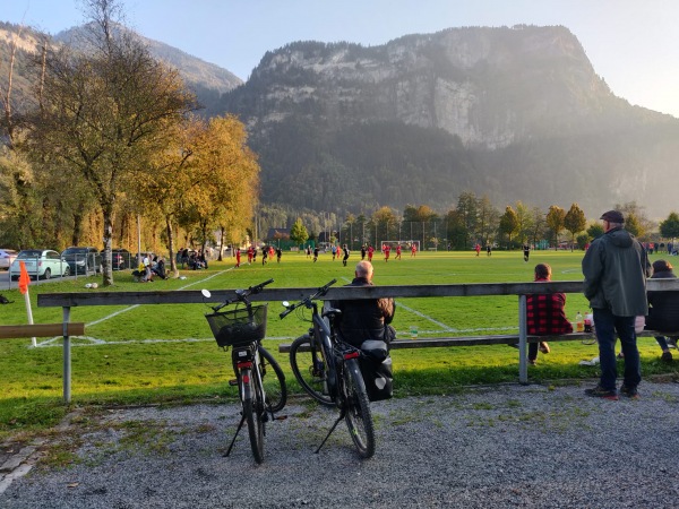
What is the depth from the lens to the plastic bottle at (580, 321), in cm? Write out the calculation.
Opposite edges: (579, 311), (580, 332)
Actual size across the view ≈ 39.2 cm
Apparent size = √((580 − 579)² + (332 − 311)²) = 21 px
Focal length ≈ 520 px
Distance from the camera = focal length × actual size ÷ apparent size = 520 × 39.2 ÷ 21 = 970.7 cm
